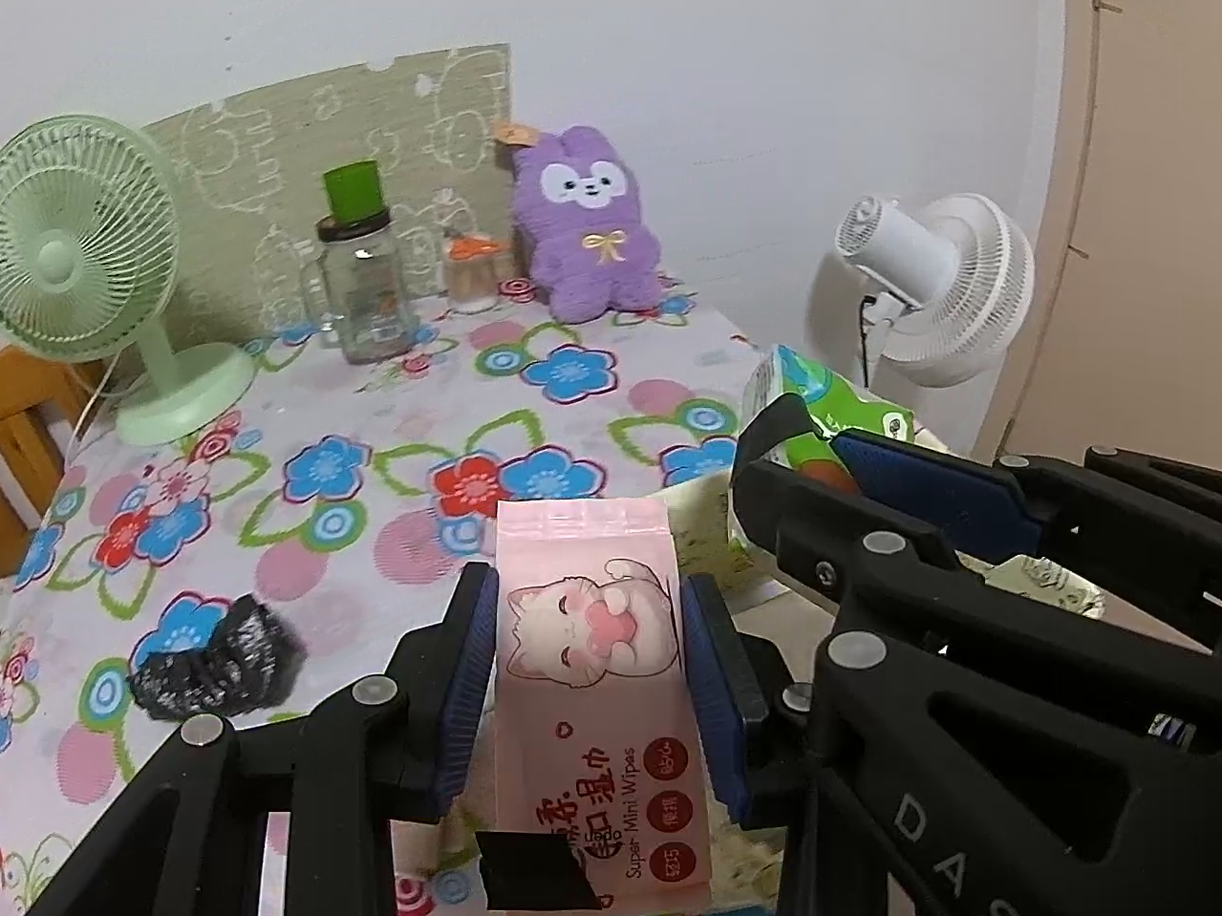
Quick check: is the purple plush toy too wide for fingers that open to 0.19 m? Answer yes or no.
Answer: No.
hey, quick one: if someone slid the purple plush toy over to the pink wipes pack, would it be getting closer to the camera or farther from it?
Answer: closer
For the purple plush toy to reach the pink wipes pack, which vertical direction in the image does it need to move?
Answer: down
